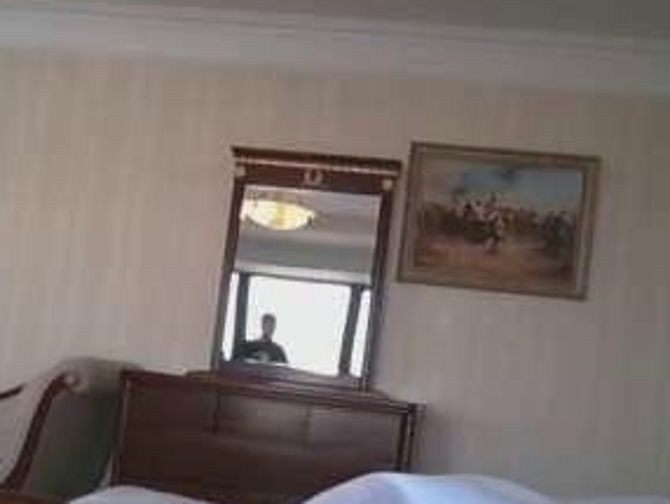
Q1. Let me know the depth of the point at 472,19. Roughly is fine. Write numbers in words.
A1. three hundred eighty-two centimetres

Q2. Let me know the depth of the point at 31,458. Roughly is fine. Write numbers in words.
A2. three hundred twenty-three centimetres

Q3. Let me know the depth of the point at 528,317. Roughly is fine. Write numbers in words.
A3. three hundred seventy-four centimetres

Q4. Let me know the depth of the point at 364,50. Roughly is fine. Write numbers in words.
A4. four hundred one centimetres

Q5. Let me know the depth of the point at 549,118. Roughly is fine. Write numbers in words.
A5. three hundred eighty-six centimetres

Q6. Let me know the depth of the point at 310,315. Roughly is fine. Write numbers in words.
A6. three hundred eighty-five centimetres

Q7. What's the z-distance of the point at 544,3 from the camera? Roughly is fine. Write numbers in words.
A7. three hundred sixty centimetres

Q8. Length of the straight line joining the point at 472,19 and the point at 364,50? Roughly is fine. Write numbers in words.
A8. forty-seven centimetres

